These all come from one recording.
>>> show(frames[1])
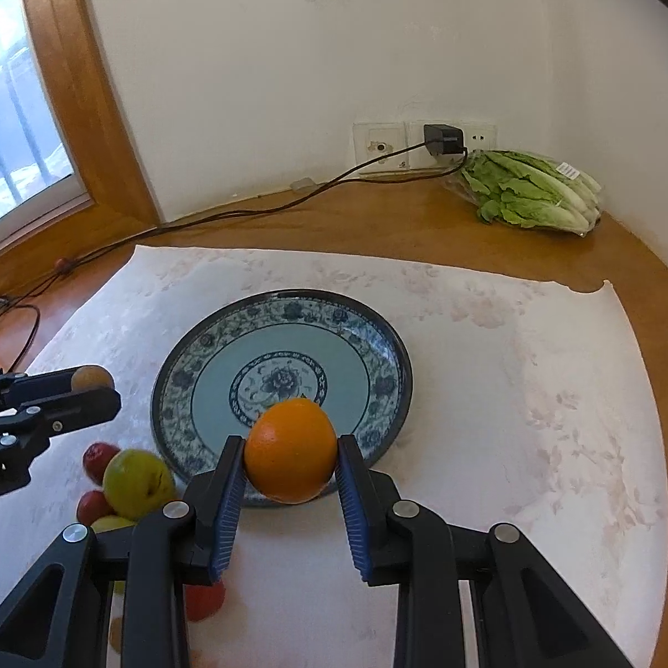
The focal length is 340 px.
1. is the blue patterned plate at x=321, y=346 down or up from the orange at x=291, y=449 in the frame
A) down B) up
B
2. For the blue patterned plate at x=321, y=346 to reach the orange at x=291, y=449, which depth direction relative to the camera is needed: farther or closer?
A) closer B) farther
A
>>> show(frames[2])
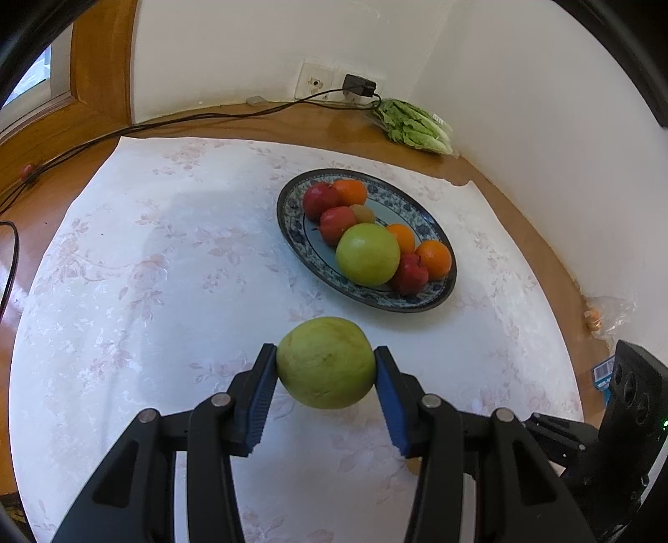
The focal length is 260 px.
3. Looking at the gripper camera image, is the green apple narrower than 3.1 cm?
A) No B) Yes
A
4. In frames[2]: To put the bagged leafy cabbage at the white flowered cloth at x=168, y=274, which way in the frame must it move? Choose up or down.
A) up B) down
B
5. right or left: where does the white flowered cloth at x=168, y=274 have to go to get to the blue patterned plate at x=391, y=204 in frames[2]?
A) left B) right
B
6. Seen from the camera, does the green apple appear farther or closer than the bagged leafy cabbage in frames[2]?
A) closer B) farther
A
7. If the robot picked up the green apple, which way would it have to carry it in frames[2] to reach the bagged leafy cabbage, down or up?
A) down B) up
B
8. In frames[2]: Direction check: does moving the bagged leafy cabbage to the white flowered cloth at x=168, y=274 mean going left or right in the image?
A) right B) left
B
